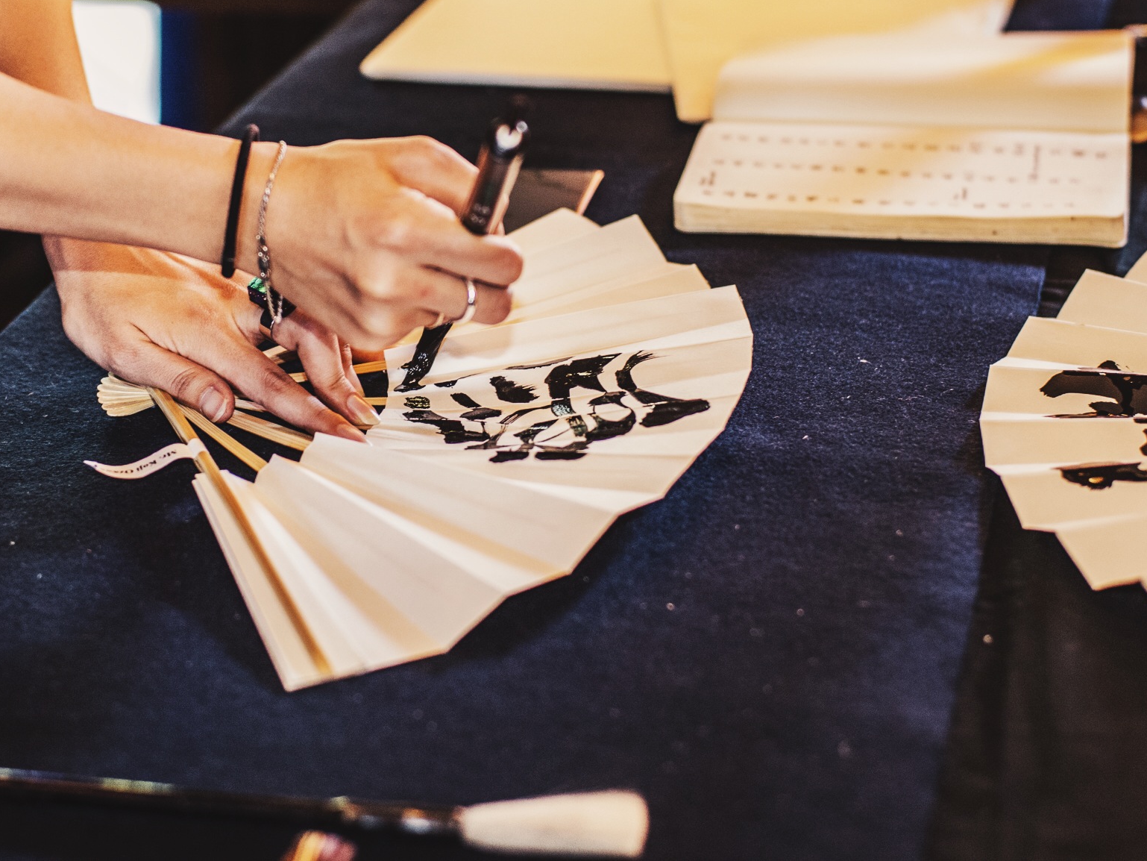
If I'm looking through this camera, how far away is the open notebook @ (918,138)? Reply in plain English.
120.5 centimetres, roughly.

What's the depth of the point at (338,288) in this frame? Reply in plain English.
The depth is 94.2 centimetres.

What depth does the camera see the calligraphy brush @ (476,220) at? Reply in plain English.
It's about 92.2 centimetres away.

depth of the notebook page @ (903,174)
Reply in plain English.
I'd estimate 116.9 centimetres.

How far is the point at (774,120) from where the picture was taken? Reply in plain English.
123.8 centimetres, roughly.

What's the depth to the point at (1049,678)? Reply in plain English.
85.7 centimetres.

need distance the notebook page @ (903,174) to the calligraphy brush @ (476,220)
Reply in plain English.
Around 31.8 centimetres, point to point.

